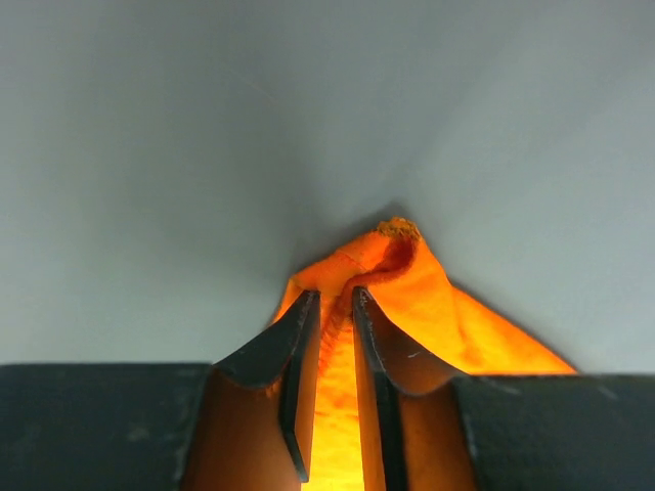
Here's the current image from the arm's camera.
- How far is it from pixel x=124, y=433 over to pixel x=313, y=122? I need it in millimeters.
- Approx. 98 millimeters.
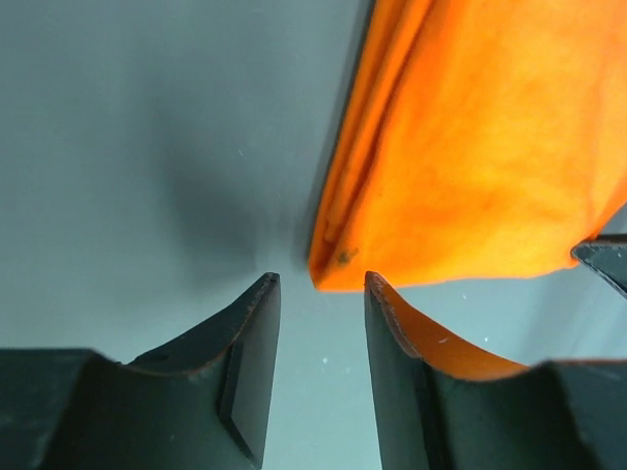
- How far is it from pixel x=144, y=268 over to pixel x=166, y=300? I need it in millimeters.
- Approx. 16 millimeters.
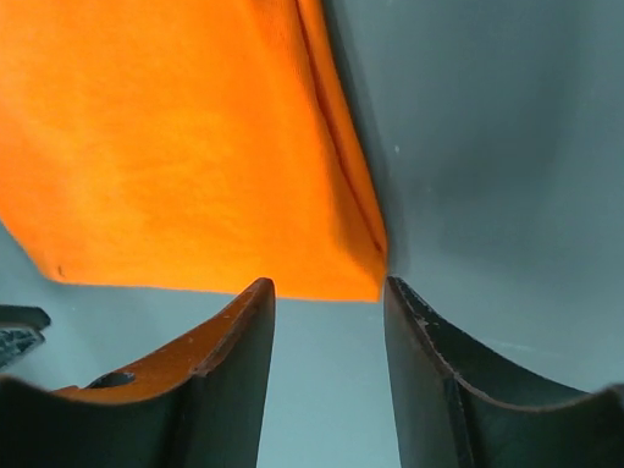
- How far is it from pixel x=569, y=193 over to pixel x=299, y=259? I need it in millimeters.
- Approx. 94 millimeters.
